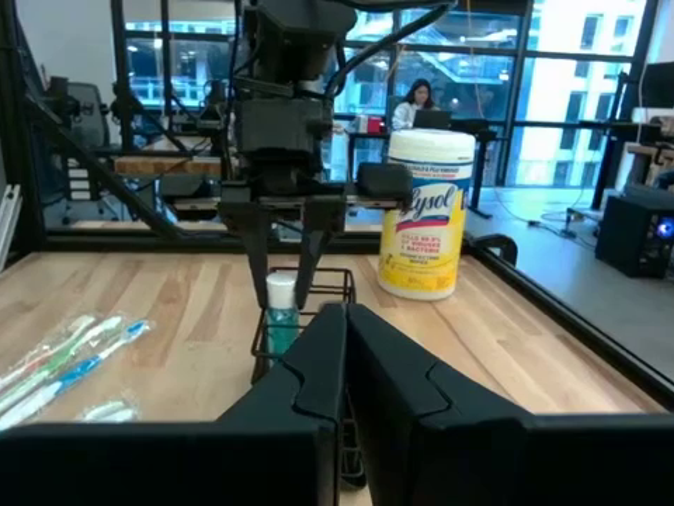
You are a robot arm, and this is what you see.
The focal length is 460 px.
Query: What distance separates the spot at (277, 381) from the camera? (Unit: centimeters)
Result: 6.9 cm
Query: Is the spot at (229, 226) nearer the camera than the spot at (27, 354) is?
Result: yep
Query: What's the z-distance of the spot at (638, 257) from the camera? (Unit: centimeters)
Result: 300.0 cm
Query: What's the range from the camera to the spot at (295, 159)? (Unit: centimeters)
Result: 31.3 cm
